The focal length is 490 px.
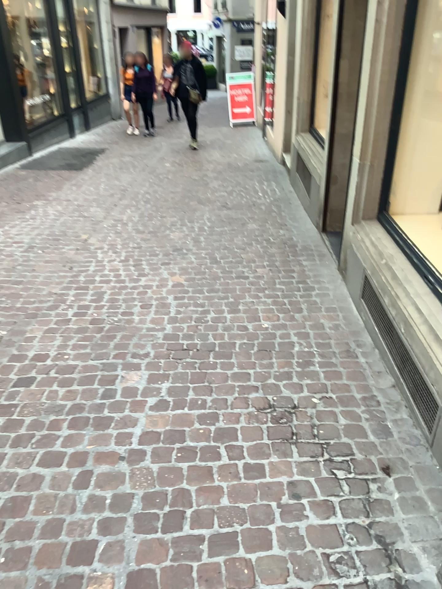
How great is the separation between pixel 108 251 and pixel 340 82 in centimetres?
232

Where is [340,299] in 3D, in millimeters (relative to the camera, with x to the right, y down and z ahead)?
(788, 72, 3195)

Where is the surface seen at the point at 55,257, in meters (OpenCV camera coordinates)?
(-1.39, -0.26, 4.12)

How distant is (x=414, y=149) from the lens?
116 inches

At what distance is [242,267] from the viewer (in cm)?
379

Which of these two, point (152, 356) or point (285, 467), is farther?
point (152, 356)

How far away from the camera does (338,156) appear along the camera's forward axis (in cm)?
394

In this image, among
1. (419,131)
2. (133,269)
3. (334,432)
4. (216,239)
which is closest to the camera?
(334,432)

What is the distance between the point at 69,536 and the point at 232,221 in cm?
363

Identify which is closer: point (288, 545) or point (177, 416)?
point (288, 545)

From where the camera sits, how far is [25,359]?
2684mm

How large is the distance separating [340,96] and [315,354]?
2.21 meters

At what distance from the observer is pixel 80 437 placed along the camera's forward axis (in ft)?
6.82

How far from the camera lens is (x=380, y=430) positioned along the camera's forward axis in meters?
2.05

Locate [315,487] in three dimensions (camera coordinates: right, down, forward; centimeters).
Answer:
(35, 73, 178)

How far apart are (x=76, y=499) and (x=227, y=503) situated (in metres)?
0.55

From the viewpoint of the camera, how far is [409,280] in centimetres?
237

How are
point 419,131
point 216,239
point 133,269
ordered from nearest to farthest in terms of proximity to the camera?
1. point 419,131
2. point 133,269
3. point 216,239

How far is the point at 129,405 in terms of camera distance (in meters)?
2.28

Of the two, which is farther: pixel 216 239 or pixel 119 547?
pixel 216 239

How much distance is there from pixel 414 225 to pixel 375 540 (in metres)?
1.91

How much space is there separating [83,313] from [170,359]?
851mm

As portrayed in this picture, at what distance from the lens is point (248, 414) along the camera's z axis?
219cm
